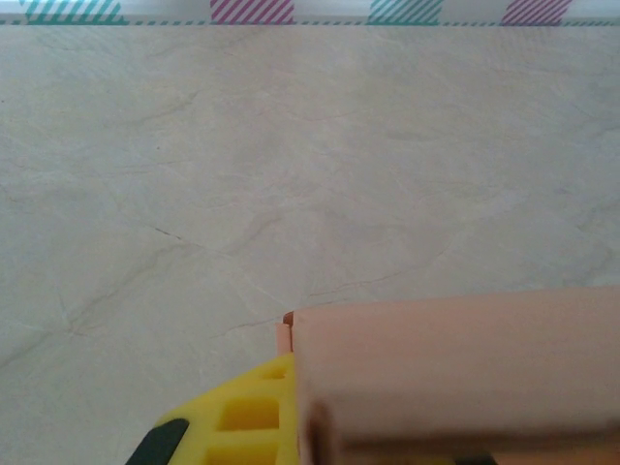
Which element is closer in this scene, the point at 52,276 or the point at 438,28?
the point at 52,276

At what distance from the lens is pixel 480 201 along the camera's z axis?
260 millimetres

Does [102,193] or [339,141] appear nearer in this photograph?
[102,193]

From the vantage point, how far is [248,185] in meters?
0.249

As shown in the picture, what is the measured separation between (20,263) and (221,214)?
0.109 meters

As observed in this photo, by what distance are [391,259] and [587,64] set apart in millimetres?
365

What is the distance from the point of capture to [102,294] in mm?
193

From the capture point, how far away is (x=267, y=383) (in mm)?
76

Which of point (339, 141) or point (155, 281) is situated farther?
point (339, 141)

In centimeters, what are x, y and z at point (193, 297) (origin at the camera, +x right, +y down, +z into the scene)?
(-5.8, 3.3, 19.7)

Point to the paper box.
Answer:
(455, 368)

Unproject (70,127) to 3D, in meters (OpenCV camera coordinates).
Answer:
(-0.166, -0.075, 0.267)

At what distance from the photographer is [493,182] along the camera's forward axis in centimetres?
27.3

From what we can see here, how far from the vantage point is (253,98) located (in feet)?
1.010

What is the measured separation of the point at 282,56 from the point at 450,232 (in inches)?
8.97

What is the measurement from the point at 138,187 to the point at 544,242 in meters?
0.262

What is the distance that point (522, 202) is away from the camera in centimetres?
26.3

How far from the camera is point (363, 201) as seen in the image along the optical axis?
9.80 inches
